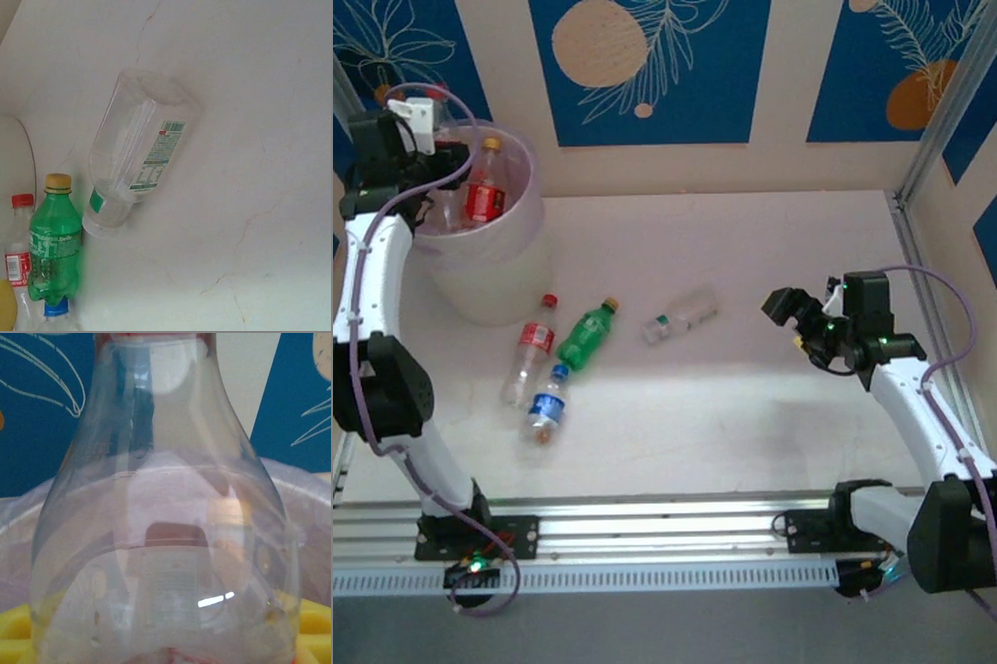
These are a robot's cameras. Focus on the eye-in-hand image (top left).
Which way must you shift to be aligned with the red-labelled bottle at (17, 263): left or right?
left

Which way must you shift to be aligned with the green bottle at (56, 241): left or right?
left

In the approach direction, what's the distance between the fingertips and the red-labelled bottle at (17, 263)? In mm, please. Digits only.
286

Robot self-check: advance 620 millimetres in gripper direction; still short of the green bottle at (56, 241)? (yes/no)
no

